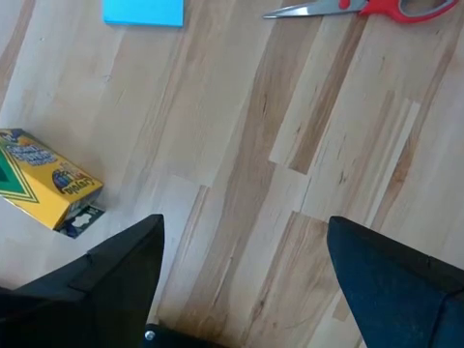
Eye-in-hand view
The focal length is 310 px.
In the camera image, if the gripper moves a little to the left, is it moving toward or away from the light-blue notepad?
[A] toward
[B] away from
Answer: A
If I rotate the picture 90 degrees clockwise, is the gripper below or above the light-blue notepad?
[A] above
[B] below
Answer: B
